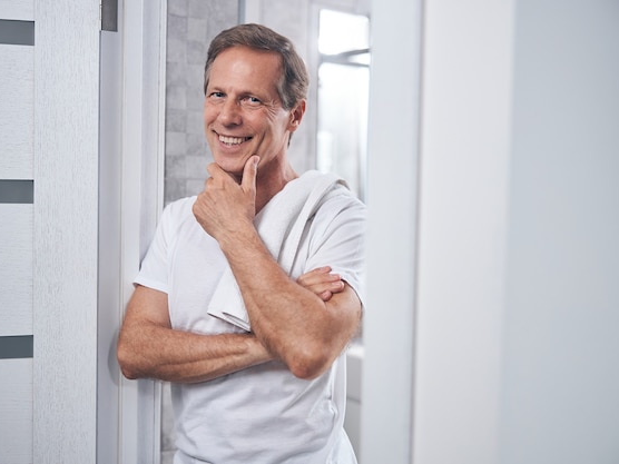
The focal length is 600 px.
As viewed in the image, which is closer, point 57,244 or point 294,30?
point 57,244

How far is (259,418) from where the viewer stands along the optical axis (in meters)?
1.23

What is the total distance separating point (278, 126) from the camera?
143 cm

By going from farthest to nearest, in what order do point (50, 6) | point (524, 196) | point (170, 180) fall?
point (170, 180) > point (50, 6) > point (524, 196)

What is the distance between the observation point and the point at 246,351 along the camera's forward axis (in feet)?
3.91

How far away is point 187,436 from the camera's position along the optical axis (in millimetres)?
1299

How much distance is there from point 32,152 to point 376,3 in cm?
89

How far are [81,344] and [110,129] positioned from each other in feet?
1.51

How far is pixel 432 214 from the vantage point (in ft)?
1.65

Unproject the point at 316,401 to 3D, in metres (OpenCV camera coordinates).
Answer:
(0.02, 0.36, 1.28)

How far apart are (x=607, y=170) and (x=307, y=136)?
1755mm

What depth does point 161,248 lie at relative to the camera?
4.54ft

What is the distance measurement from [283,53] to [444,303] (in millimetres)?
1032

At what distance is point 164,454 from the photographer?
208cm

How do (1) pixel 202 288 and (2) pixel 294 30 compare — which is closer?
(1) pixel 202 288

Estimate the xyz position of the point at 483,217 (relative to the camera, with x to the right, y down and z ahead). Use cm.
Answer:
(13, -1, 47)

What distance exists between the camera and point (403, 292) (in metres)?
0.51

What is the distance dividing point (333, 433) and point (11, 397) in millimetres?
675

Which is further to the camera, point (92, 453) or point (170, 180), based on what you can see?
point (170, 180)

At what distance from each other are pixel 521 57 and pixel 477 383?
0.25 m

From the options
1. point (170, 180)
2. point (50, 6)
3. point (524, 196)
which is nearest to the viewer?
point (524, 196)

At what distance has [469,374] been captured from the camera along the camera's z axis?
1.55ft

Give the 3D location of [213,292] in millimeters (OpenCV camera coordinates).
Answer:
(-211, 131, 1311)
